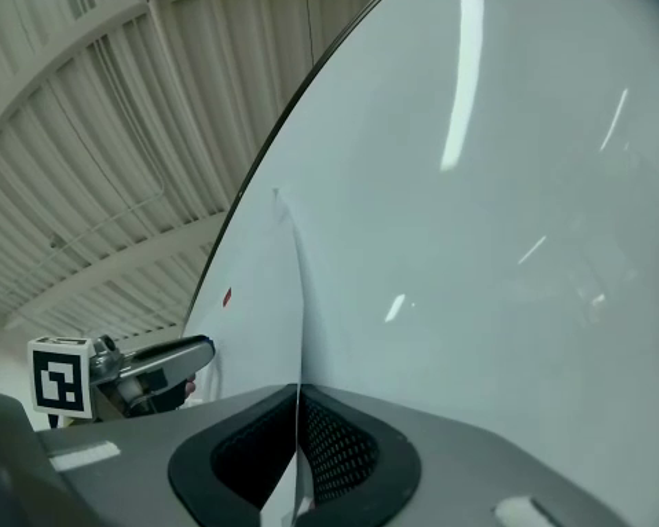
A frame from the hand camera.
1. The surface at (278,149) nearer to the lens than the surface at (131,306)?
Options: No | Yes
Yes
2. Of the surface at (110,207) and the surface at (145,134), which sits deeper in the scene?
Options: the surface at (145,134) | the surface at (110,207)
the surface at (110,207)
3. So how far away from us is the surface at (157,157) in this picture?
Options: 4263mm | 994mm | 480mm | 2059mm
994mm
